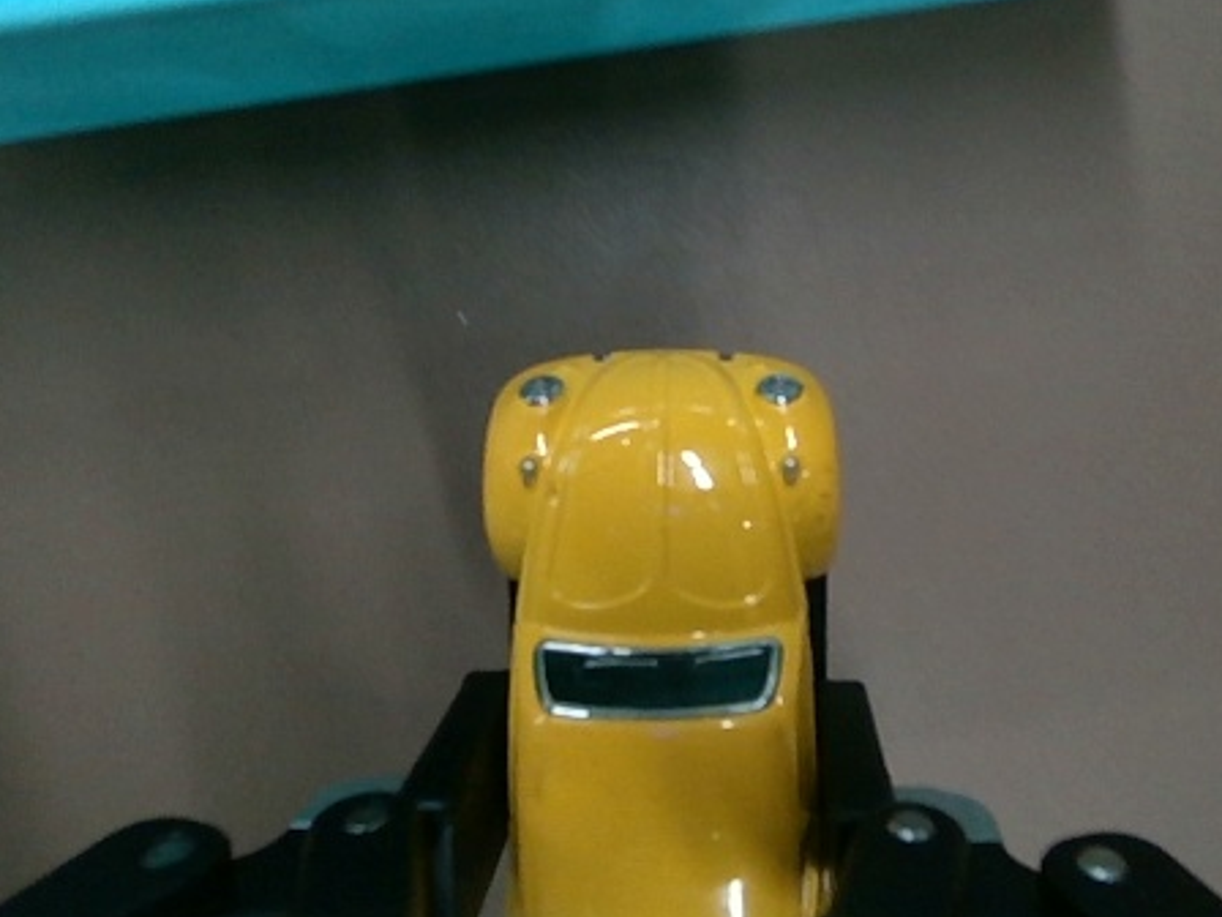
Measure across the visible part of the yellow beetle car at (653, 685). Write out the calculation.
Real span ≈ 3.8 cm
Opposite edges: (511, 685), (814, 685)
Span in the image = 814 − 511 = 303 px
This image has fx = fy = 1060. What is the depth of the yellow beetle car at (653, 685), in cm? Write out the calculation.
Depth = focal length × real span / span in the image = 1060 × 3.8 / 303 = 13.3 cm
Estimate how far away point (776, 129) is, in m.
0.219
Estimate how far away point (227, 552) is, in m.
0.214
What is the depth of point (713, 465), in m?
0.136
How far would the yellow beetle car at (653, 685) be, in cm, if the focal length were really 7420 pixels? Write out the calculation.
Depth = focal length × real span / span in the image = 7420 × 3.8 / 303 = 93.1 cm
